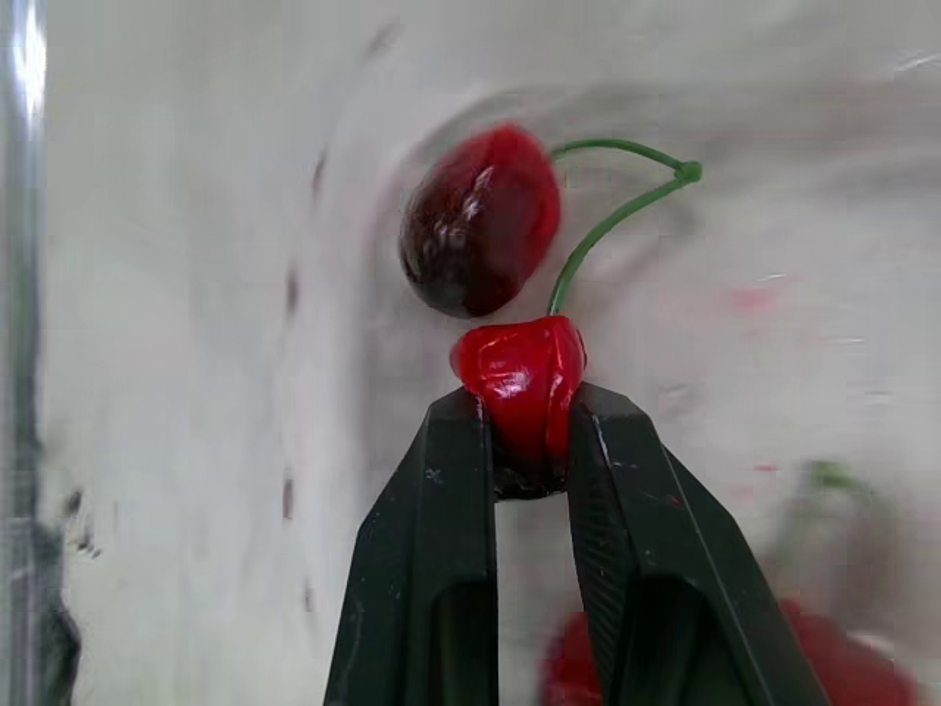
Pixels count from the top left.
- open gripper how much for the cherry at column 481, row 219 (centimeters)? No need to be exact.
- 3 centimeters.
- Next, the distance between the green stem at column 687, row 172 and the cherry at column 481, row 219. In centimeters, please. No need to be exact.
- 4 centimeters.
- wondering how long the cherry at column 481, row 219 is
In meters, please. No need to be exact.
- 0.04 meters.
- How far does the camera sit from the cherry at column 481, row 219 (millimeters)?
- 103 millimeters.
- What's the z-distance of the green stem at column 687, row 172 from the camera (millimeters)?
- 110 millimeters.
